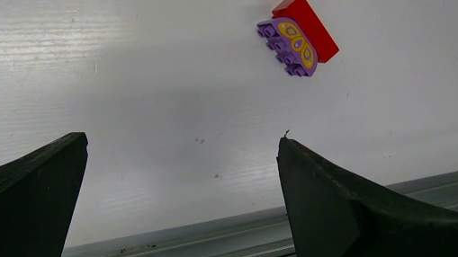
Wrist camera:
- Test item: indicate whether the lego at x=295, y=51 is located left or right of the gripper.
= right
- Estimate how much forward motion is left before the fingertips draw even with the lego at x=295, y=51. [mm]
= 152
